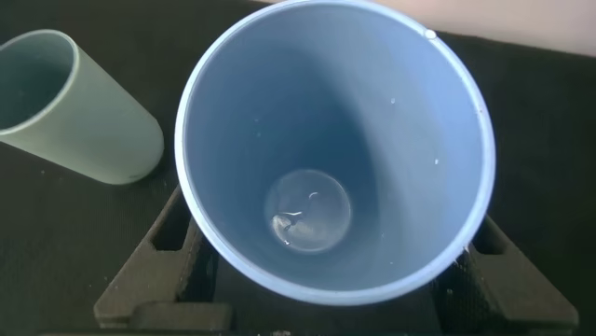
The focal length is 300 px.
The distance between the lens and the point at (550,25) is 23.6 centimetres.
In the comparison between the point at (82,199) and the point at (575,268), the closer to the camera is the point at (575,268).
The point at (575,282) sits 18.1 centimetres from the camera.
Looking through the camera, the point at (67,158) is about 19.4 centimetres away.
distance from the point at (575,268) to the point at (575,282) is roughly 0.8 centimetres
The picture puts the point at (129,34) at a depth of 31.3 centimetres.
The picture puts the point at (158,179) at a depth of 24.7 centimetres.
